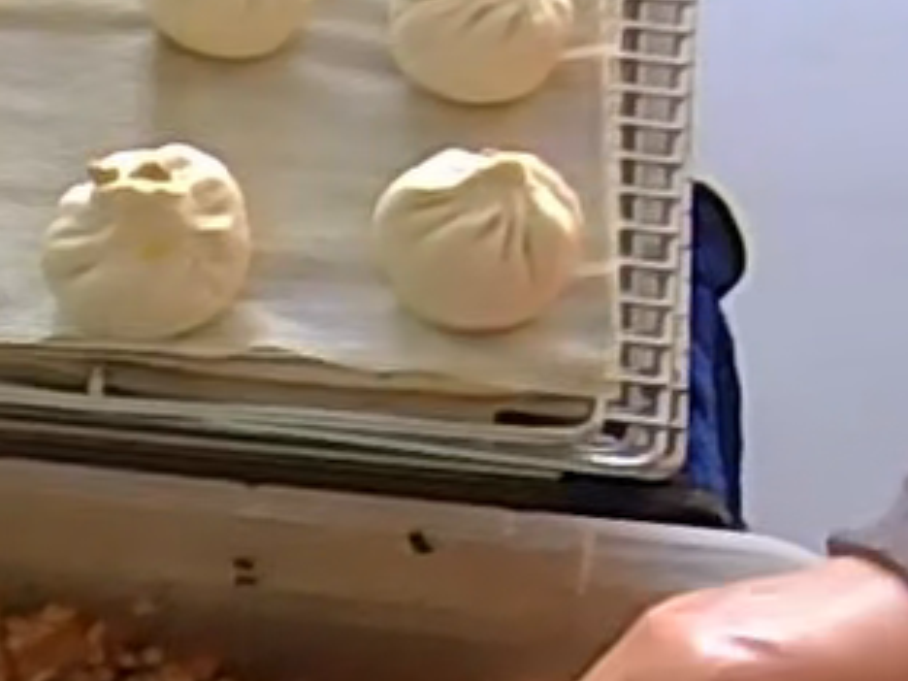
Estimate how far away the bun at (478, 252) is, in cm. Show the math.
Edge pixels: (374, 241), (584, 241)
Real span: about 6.3 cm
Apparent span = 584 - 374 = 210 px
Focal length: about 1850 px
Distance from the camera = focal length * real span / apparent span = 1850 * 6.3 / 210 = 55.5 cm
